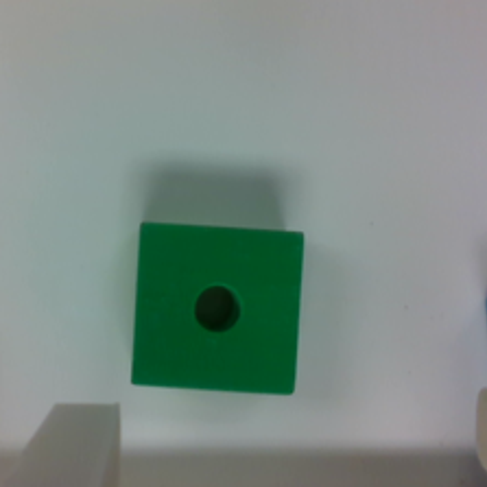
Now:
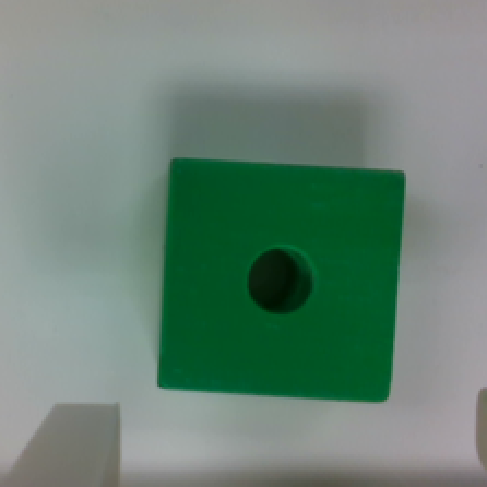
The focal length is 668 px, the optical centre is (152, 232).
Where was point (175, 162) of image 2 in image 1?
[143, 225]
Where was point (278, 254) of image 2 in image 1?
[218, 288]
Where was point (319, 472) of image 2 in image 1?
[252, 448]
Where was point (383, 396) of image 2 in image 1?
[290, 390]
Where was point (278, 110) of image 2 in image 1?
[221, 182]
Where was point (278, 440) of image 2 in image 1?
[222, 424]
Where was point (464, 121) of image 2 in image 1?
[356, 190]
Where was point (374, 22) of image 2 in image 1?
[291, 119]
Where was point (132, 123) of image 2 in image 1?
[115, 191]
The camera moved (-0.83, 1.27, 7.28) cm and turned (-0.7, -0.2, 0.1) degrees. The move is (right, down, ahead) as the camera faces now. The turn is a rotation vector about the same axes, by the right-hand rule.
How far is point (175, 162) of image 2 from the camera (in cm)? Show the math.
Same point in image 1: (143, 225)
Lens distortion: small
Corrected for the turn = (143, 225) rotated by (0.7, 0.2, -0.1) degrees = (145, 217)
Shift in y = 217 − 162 = 55 px
Pixels from centre = 217 − 232 = -15 px
Depth = (focal length × move down − pixels from centre × move ahead) / shift = (668 × 1.27 − (-15) × 7.28) / 55 = (848.36 − (-109.2)) / 55 = 957.56 / 55 = 17.4 cm
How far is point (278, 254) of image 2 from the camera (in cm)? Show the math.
Same point in image 1: (218, 288)
Lens distortion: small
Corrected for the turn = (218, 288) rotated by (0.7, 0.2, -0.1) degrees = (220, 280)
Shift in x = 220 − 278 = -58 px
Pixels from centre = 220 − 152 = 68 px
Depth = (focal length × move right − pixels from centre × move ahead) / shift = (668 × (-0.83) − 68 × 7.28) / (-58) = (-554.44 − 495.04) / (-58) = -1049.48 / (-58) = 18.1 cm
